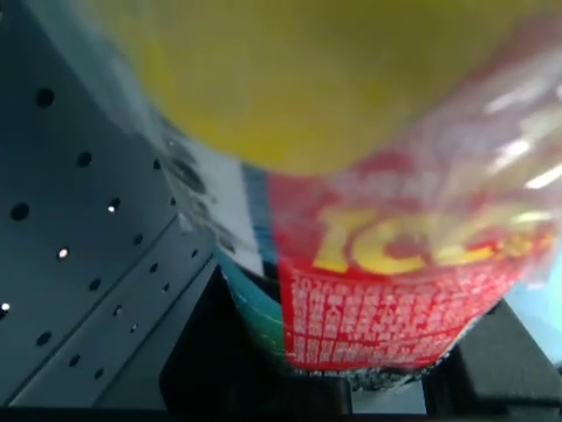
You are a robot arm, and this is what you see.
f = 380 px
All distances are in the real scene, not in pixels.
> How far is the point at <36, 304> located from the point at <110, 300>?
The point at <110, 300> lies at a distance from the point at <36, 304> of about 3.6cm.
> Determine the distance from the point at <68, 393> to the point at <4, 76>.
The Euclidean distance from the point at <68, 393> to the point at <4, 76> measures 13.4cm.
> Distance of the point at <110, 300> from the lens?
The point at <110, 300> lies at roughly 16.9cm from the camera.
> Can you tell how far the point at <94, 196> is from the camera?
The depth of the point at <94, 196> is 13.8cm.
